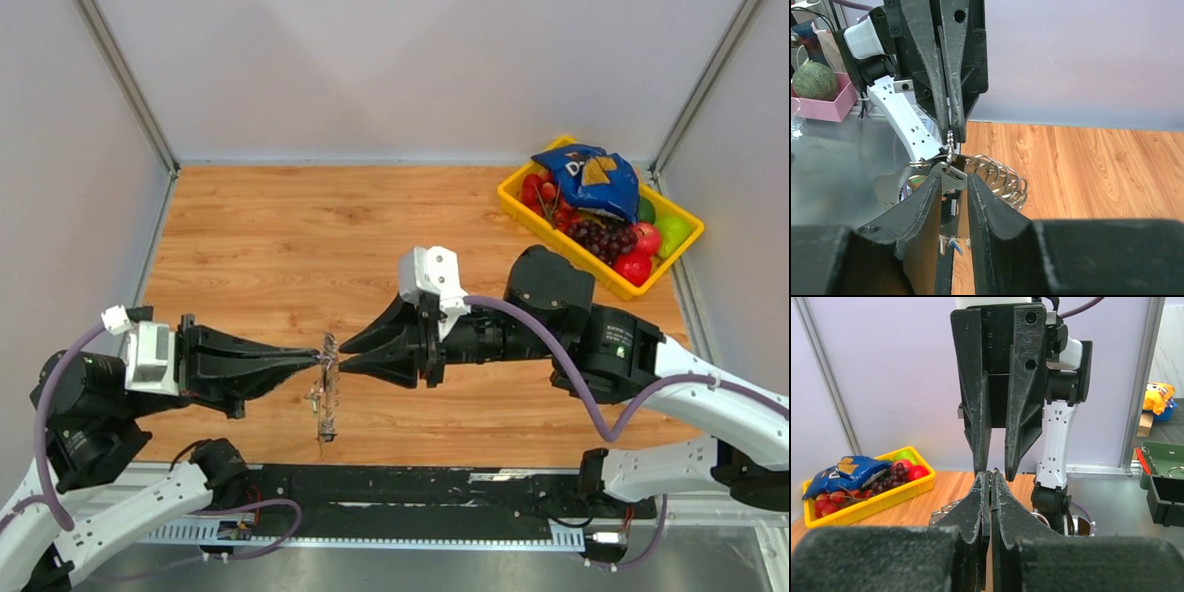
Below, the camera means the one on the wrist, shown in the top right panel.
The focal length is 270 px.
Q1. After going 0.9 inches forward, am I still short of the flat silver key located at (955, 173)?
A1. no

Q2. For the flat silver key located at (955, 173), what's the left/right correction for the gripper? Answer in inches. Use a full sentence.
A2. Taken left-right from the claw, the flat silver key located at (955, 173) is located 0.2 inches to the right.

